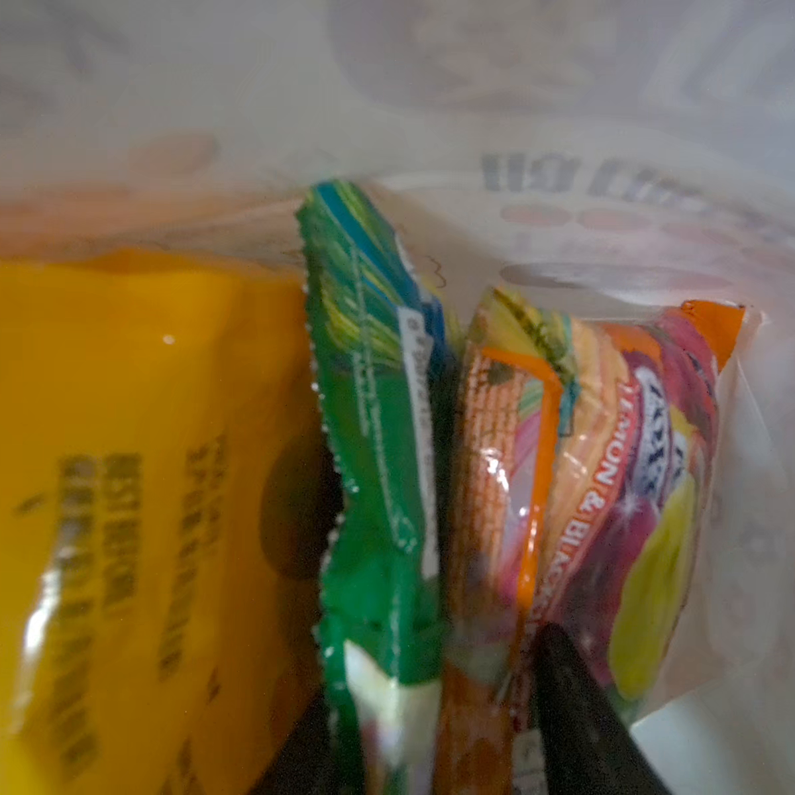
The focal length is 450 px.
Q1. Suppose the lens faces north horizontally: is the yellow packet at pixel x=81, y=459 more to the west or east of the image centre?
(a) east
(b) west
A1. (b) west

Q2. A box must be placed so both the yellow packet at pixel x=81, y=459 and the green packet at pixel x=385, y=362 are to its right in the image. Which one should it sit just beside, the yellow packet at pixel x=81, y=459 or the green packet at pixel x=385, y=362?
(a) the yellow packet
(b) the green packet
A2. (a) the yellow packet

